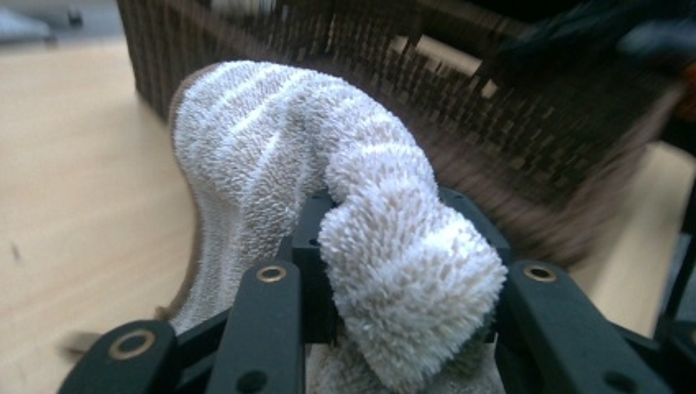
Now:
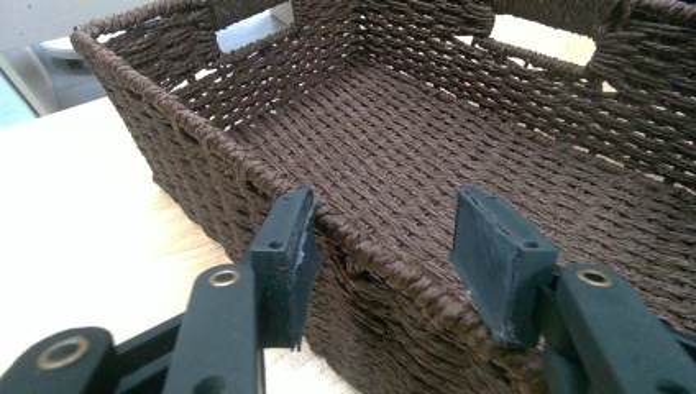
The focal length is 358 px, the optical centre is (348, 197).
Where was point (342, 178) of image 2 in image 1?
hidden
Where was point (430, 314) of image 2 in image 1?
moved
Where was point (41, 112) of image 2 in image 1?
out of view
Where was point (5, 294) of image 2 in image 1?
out of view
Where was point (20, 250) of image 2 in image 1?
out of view
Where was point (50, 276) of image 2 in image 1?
out of view
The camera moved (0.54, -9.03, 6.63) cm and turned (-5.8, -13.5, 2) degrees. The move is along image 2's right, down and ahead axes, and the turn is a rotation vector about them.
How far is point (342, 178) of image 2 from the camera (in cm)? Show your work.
Match in image 1: hidden, so can't triangulate
Depth by eye ~ 28.0 cm
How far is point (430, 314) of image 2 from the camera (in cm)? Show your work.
Match in image 1: it moved, so can't triangulate
Depth by eye ~ 8.6 cm
